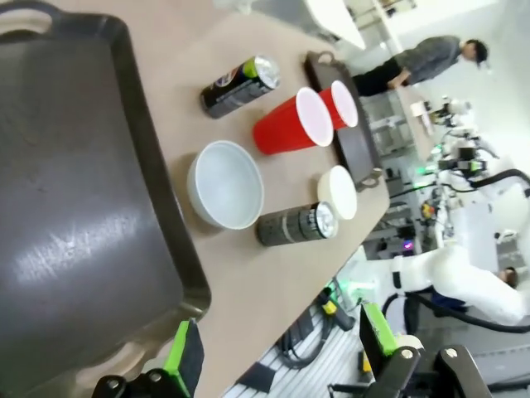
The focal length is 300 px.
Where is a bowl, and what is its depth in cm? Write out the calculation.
Position in the image: (225, 184)
Edge pixels: (225, 141), (225, 227)
Span in pixels = 227 − 141 = 86 px
Real span ≈ 11.6 cm
Depth = focal length × real span / span in pixels = 300 × 11.6 / 86 = 40.5 cm
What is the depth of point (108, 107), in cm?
30.9
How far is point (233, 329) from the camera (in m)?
0.407
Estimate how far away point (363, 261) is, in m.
1.010
